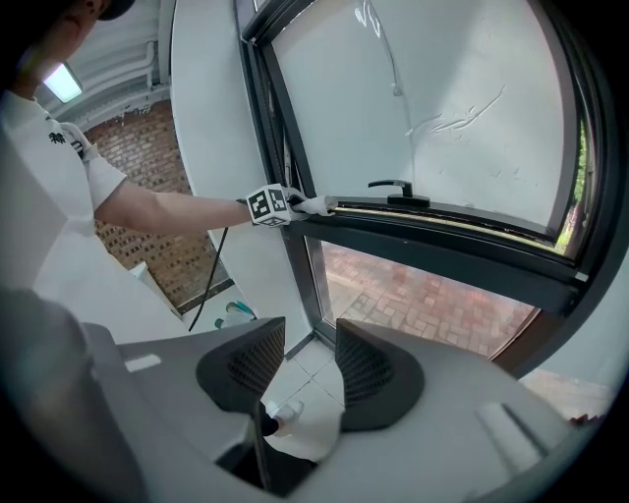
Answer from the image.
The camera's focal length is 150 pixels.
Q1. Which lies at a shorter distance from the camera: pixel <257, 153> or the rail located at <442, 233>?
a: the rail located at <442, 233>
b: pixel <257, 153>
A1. a

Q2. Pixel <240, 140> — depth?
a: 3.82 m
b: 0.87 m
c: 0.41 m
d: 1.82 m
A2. c

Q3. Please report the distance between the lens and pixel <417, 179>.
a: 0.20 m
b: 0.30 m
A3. b

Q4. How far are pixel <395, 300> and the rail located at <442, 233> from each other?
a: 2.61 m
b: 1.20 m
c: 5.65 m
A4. b

